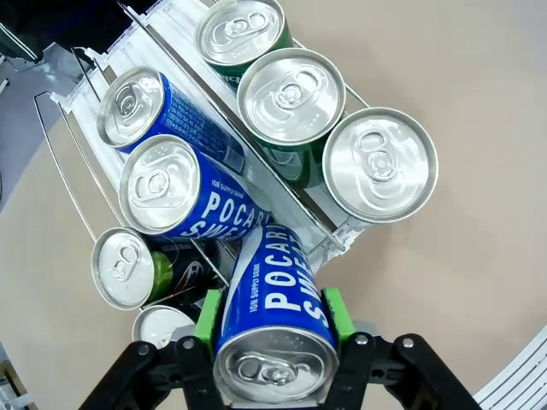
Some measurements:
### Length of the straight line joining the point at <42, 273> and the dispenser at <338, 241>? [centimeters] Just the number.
40.3

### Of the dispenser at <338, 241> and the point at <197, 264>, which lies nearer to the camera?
point at <197, 264>

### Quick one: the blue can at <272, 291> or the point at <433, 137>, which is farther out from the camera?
point at <433, 137>

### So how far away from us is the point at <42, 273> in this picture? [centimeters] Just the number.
34.5

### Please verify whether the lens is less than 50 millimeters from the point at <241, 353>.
nope

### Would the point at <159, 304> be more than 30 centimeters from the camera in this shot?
nope

